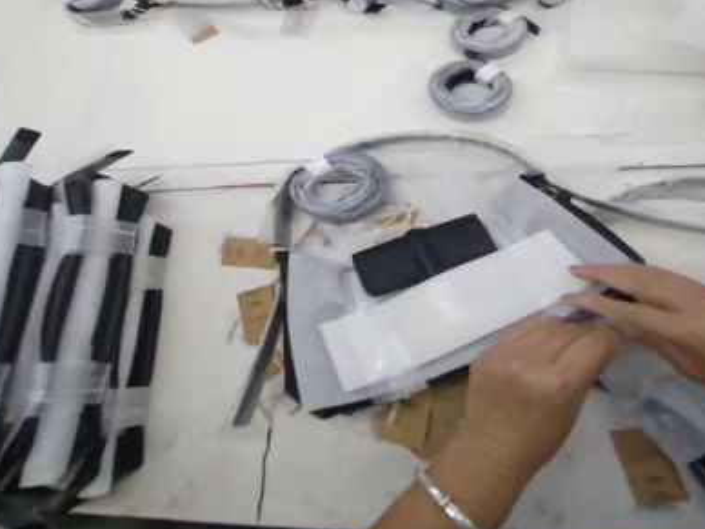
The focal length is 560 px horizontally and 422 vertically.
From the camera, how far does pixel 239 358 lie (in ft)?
2.059

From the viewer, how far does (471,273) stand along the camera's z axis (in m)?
0.497

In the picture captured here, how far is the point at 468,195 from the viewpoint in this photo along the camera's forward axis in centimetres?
57.6

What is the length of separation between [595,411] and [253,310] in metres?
0.331

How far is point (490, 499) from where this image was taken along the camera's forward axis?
0.396 m

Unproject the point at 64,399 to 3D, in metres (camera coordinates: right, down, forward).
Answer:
(-0.227, 0.131, 0.535)

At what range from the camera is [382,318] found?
20.18 inches

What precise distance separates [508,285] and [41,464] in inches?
15.68

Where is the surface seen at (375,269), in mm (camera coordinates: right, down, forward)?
(22, 2, 538)

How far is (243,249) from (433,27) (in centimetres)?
42.0

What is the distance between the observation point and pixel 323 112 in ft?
2.242

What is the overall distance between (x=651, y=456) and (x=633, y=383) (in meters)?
0.086

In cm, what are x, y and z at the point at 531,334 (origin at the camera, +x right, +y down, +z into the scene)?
(12.7, 6.0, 42.5)

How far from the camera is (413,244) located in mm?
536

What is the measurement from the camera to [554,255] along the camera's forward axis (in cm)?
47.2

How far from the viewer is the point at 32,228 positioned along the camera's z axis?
1.788 feet
